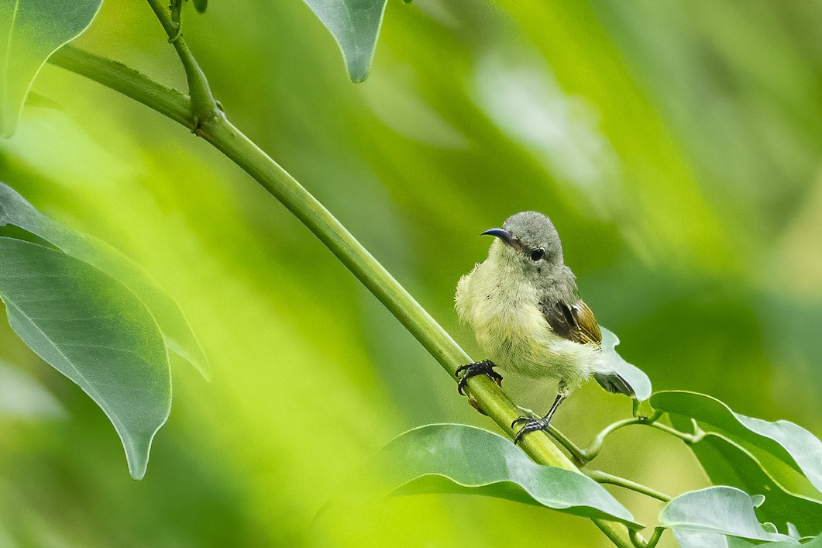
How much farther into the scene does the green stem at [626, 484] lie than the spot at [24, 57], in centimetres? Return JSON.
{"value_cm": 7.7}
How much farther into the scene does the spot at [266, 391] lie than the spot at [30, 51], in centimetres? Return JSON.
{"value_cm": 12.5}
Based on this photo, what's the distance between the green stem at [626, 484] and the spot at [30, 51], in centimetres? Return JSON.
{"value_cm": 19.5}
How far does the camera sit from the spot at [261, 389], in centimetres? Return JSON.
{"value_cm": 43.5}
Calculate the distance from the spot at [261, 389] to the spot at [24, 57]. Measure in centimetres. Return JSON.
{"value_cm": 15.4}
